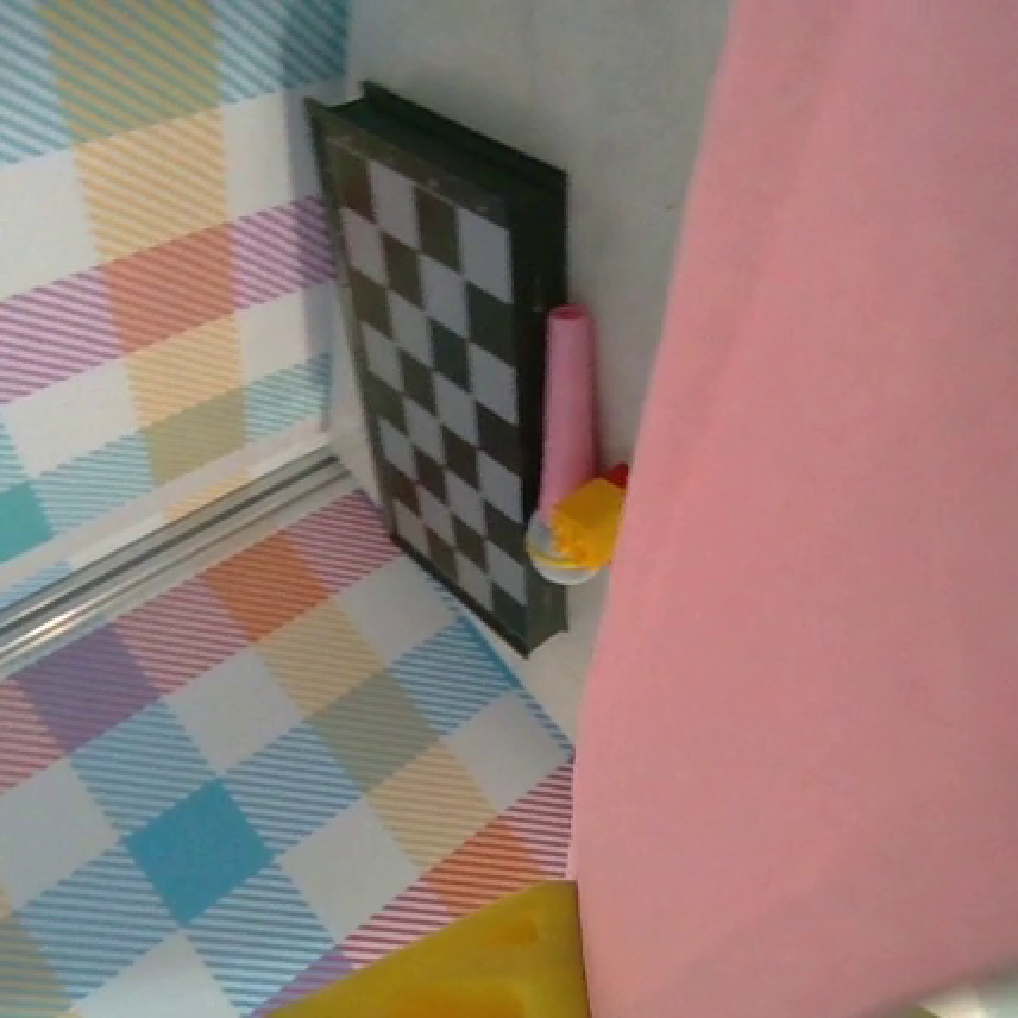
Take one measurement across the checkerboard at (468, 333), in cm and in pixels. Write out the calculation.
Actual size ≈ 36.1 cm
Edges: (432, 114), (520, 647)
Size in the image = √((520 − 432)² + (647 − 114)²) = 540 px
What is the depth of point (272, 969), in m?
0.750
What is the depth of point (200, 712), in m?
0.823
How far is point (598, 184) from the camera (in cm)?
45.6
